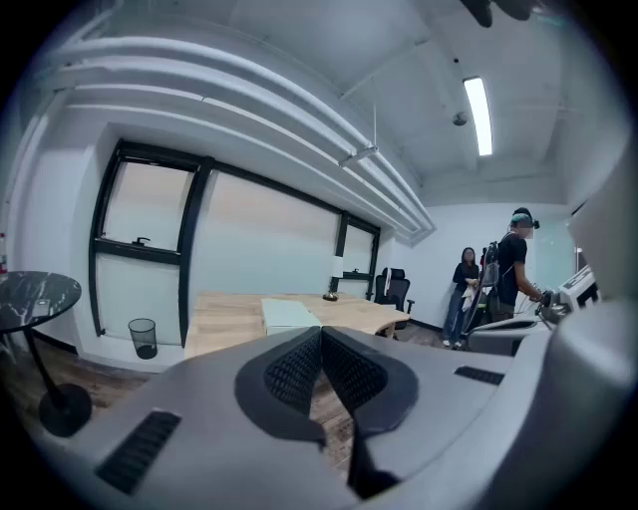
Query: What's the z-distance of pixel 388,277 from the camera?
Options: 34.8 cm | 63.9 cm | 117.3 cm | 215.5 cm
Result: 215.5 cm
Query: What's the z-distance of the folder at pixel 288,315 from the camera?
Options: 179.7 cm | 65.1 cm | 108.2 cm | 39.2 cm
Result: 65.1 cm
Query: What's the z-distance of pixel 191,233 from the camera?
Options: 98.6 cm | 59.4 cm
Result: 98.6 cm
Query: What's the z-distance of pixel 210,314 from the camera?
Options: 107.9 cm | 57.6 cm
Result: 57.6 cm
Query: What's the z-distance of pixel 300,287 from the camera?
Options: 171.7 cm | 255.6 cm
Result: 171.7 cm
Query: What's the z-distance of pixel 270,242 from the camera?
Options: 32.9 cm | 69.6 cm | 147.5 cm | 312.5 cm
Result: 147.5 cm
